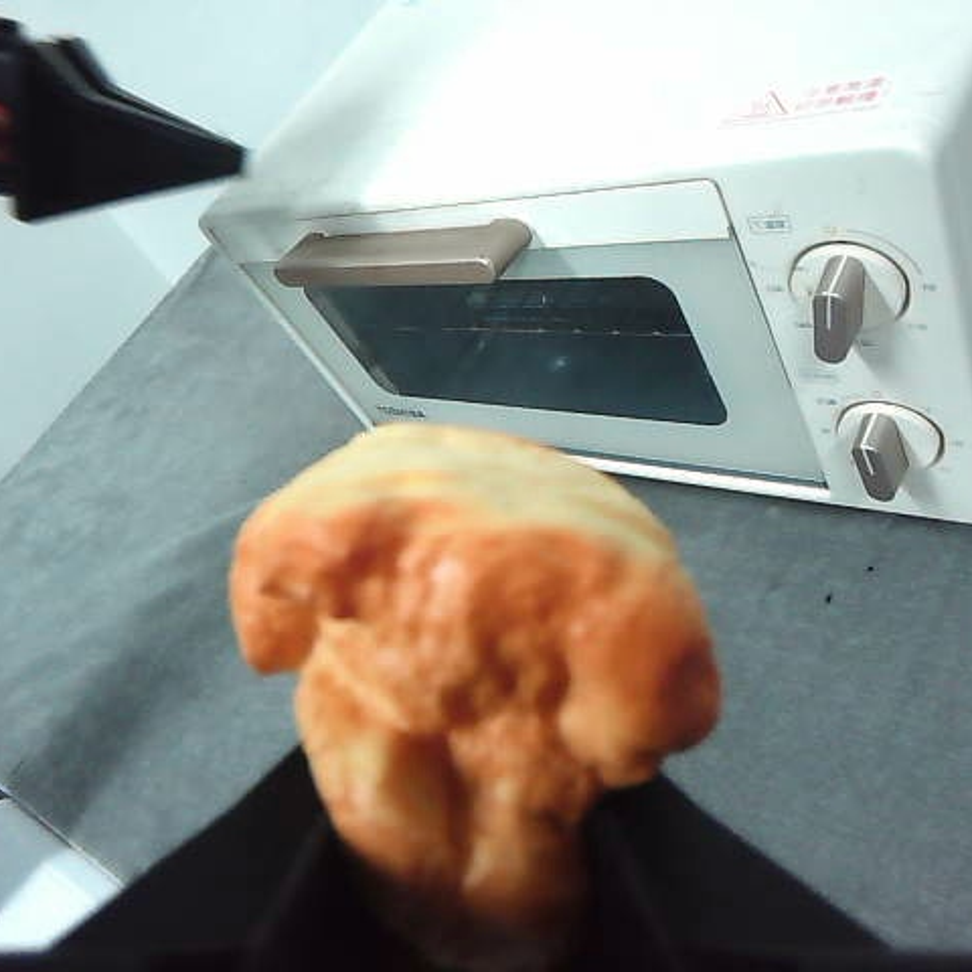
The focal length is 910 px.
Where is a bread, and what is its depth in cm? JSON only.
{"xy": [472, 649], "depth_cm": 7.9}
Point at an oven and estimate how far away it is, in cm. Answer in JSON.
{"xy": [665, 304], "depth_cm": 37.2}
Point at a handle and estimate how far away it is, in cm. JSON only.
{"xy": [403, 252], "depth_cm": 37.8}
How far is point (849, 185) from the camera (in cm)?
26.6
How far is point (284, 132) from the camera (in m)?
0.494
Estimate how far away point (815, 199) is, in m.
0.275
